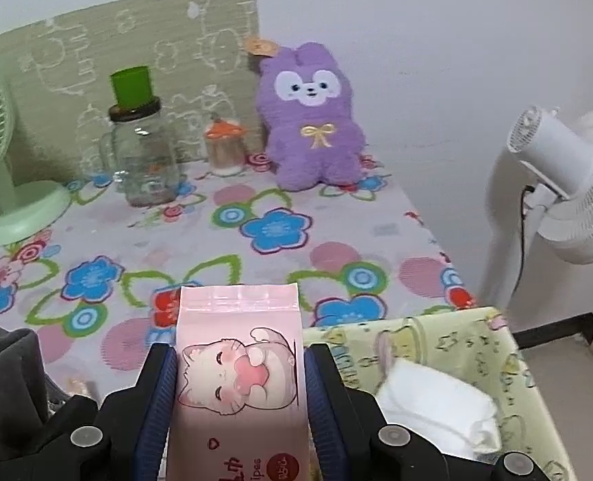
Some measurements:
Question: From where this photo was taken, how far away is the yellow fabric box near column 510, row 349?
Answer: 215 mm

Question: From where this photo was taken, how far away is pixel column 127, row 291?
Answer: 413 mm

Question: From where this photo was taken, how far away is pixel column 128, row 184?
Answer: 535 mm

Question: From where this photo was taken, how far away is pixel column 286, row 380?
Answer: 116 mm

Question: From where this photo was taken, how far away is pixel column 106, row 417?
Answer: 79 mm

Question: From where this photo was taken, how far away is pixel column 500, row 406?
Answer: 212 mm

